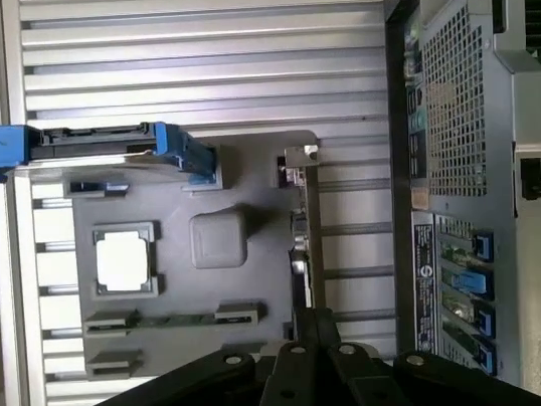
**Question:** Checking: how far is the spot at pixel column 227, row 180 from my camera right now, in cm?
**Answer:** About 34.9 centimeters

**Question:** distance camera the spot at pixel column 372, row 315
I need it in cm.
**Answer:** About 35.4 centimeters

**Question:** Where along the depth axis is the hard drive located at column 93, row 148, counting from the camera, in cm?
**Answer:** About 20.0 centimeters

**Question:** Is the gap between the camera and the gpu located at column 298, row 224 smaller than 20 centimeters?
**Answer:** No

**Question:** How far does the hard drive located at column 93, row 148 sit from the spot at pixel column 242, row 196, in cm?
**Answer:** About 16.5 centimeters

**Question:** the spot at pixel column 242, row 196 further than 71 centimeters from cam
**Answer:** No

